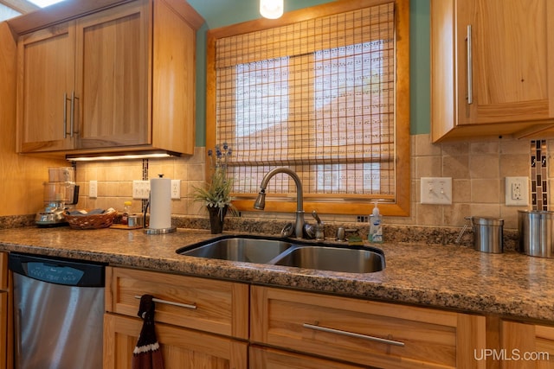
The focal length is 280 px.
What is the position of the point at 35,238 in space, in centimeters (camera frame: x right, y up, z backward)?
(-109, -25, -128)

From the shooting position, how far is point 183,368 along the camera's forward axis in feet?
2.96

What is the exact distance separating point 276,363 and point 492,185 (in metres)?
1.09

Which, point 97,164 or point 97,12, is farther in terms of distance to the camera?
point 97,164

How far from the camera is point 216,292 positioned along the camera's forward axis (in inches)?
33.9

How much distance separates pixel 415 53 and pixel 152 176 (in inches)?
61.4

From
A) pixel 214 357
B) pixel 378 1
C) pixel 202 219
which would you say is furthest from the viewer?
pixel 202 219

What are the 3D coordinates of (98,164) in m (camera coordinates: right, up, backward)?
(-1.20, 0.13, -1.88)

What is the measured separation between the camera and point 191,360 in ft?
2.93

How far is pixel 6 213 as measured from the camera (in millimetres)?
1599

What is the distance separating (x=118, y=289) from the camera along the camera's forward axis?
39.2 inches

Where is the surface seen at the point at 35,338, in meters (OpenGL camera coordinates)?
(-0.99, -0.63, -1.16)

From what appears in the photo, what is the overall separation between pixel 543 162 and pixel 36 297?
2.09 metres

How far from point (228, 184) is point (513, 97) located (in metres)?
1.17

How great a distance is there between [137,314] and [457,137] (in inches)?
53.9

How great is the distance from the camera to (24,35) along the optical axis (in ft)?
5.45

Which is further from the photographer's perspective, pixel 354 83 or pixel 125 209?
pixel 125 209

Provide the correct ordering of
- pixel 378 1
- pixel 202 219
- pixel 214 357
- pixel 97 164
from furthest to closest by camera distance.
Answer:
pixel 97 164, pixel 202 219, pixel 378 1, pixel 214 357

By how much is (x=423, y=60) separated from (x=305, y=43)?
567mm

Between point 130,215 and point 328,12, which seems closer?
point 328,12

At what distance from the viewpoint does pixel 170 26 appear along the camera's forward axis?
4.75ft

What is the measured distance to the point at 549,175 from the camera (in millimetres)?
1089

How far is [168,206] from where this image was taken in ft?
4.84
